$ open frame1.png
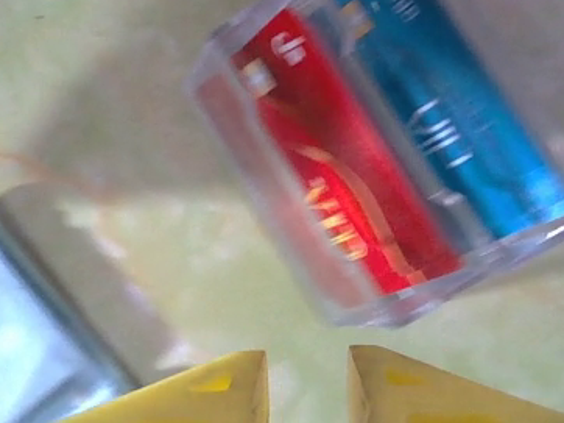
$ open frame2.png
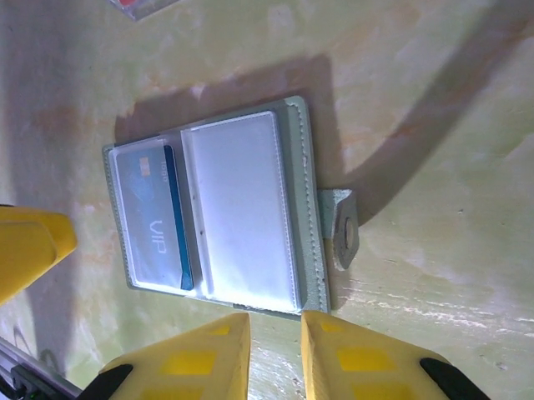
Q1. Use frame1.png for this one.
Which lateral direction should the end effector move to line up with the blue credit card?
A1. Right

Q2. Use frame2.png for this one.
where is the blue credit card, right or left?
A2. Left

